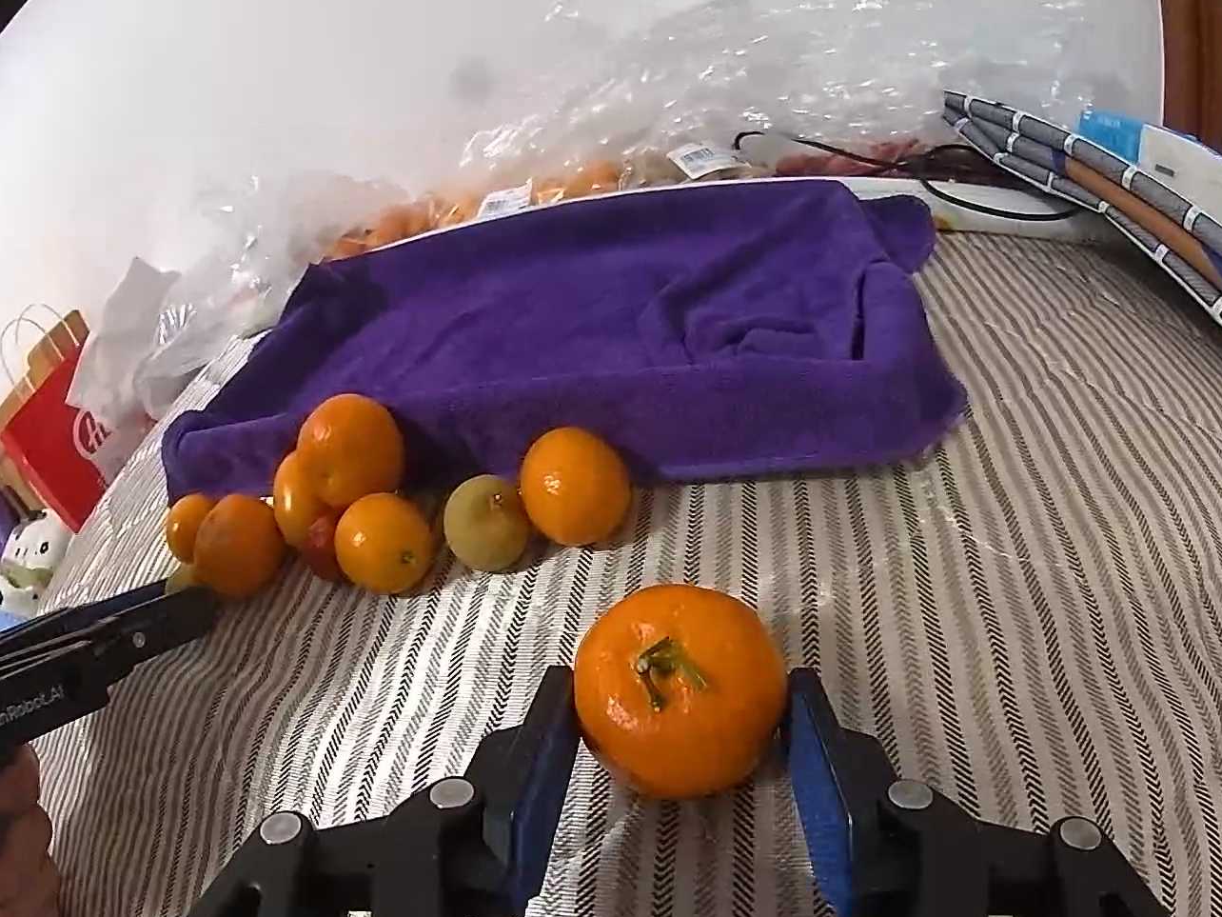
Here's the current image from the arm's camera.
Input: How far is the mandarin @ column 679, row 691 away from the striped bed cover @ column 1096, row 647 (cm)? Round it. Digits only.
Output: 11
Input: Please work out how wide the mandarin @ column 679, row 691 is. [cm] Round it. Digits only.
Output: 4
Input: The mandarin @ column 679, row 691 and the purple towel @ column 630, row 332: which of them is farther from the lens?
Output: purple towel
